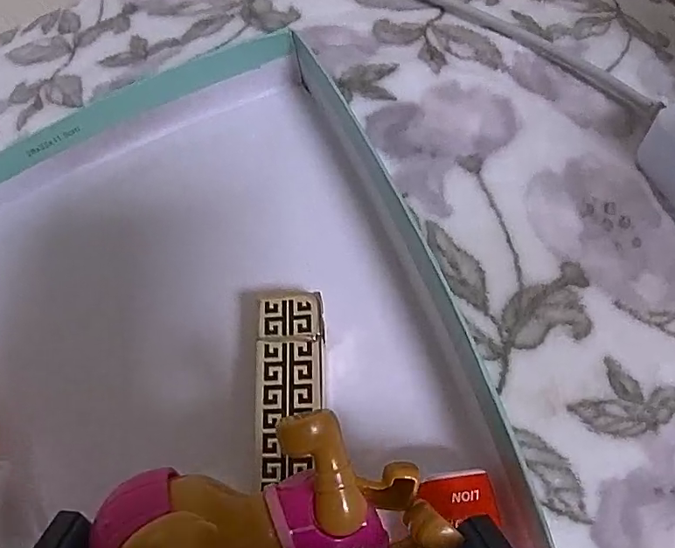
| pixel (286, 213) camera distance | 20.3 cm |
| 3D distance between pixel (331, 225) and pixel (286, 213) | 1.8 cm |
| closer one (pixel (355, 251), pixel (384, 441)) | pixel (384, 441) |
